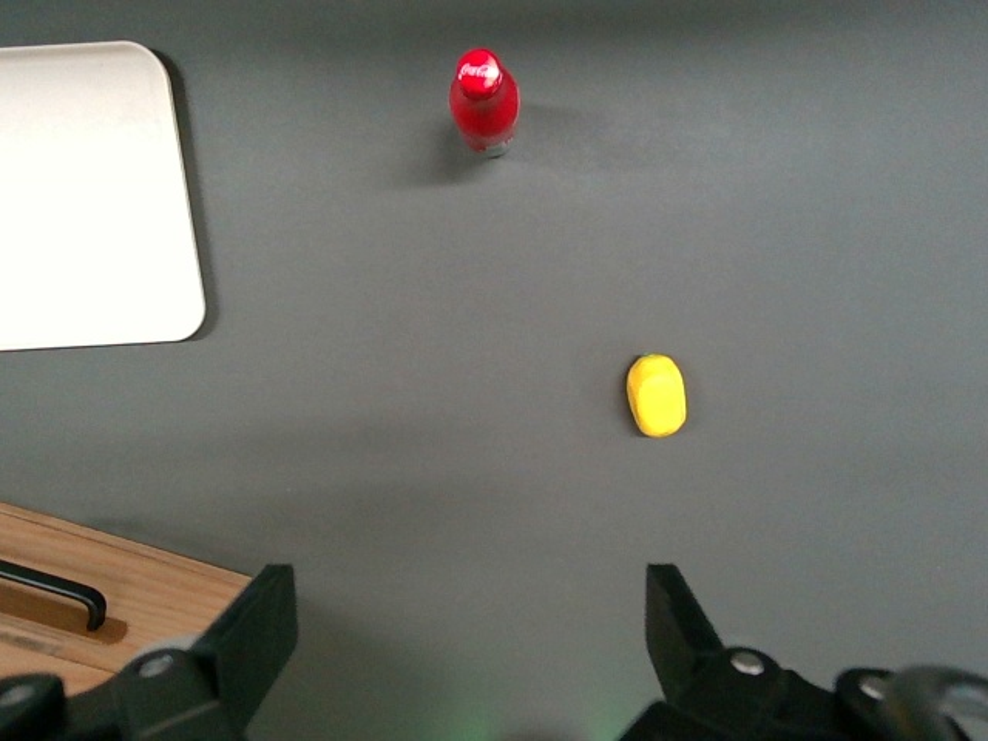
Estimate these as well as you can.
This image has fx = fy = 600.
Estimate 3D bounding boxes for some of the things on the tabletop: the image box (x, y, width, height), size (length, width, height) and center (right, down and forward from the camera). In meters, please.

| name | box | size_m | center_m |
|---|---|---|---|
| red bottle | [449, 49, 71, 108] | [0.047, 0.047, 0.176] | [-0.006, -0.189, 0.452] |
| yellow oval object | [627, 355, 60, 82] | [0.076, 0.051, 0.036] | [0.154, 0.023, 0.571] |

